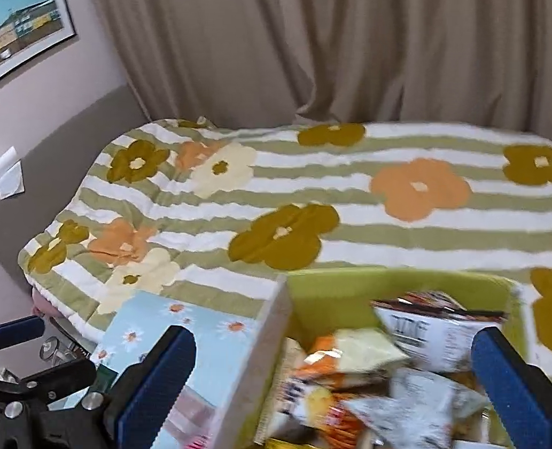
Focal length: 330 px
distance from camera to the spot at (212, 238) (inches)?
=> Roughly 37.5 in.
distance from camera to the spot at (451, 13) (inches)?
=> Roughly 33.9 in.
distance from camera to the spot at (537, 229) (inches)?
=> Roughly 24.0 in.
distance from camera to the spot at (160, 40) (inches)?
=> Roughly 56.0 in.
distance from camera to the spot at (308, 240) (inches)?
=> Roughly 33.0 in.
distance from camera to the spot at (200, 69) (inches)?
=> Roughly 60.5 in.
